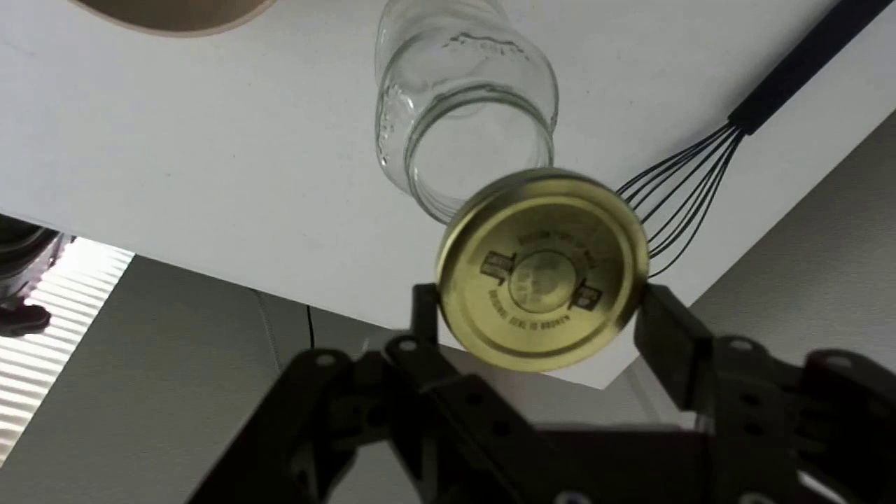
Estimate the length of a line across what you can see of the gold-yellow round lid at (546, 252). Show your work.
Physical span ≈ 6.8 cm
Endpoints: (508, 367), (573, 173)
Span in pixels = √((573 - 508)² + (367 - 173)²) = 205 px
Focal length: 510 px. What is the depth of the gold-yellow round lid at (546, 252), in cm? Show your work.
Distance = focal length × physical span / span in pixels = 510 × 6.8 / 205 = 16.9 cm
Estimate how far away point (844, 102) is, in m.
0.387
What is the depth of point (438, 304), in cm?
15.4
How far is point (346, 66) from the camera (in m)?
0.338
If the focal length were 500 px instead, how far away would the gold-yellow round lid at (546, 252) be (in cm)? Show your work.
Distance = focal length × physical span / span in pixels = 500 × 6.8 / 205 = 16.6 cm
